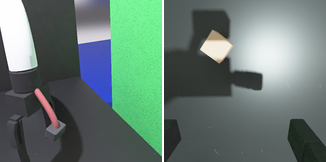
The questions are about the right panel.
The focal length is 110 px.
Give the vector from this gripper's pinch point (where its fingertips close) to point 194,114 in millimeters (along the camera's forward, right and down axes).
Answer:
(101, -80, 19)

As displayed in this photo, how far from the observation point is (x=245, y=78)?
0.172m

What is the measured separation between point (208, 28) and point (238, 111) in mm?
138

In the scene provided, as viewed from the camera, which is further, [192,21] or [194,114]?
[194,114]

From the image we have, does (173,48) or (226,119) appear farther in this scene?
(226,119)

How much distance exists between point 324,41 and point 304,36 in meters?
0.031

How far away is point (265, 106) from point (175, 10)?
0.621ft

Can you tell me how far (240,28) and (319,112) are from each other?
19.3 cm

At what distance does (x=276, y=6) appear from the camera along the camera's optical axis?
5.56 inches

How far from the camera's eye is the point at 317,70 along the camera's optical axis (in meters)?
0.169

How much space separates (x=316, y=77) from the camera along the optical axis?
0.172 m

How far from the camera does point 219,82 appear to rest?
0.568 feet

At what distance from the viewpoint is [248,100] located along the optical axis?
7.25 inches

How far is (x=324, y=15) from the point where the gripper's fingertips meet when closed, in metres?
0.179

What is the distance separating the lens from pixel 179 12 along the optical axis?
0.142 metres

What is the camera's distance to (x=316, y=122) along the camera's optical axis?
0.199 m

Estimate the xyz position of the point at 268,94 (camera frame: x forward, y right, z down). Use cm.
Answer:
(18.1, 3.9, 2.2)

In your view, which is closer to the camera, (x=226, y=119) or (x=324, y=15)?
(x=324, y=15)

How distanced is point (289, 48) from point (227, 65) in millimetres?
94

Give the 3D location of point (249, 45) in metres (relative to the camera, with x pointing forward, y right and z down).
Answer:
(0.156, 0.007, -0.051)

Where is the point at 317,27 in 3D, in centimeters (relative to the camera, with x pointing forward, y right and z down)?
(14.9, 9.9, -7.4)

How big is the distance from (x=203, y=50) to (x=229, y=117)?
122 millimetres

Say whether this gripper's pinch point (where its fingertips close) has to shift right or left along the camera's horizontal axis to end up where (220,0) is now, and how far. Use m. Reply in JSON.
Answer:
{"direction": "left", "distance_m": 0.022}

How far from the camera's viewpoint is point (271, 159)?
0.229 m

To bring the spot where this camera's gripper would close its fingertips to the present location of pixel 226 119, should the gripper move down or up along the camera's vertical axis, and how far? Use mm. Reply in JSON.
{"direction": "down", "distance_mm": 27}
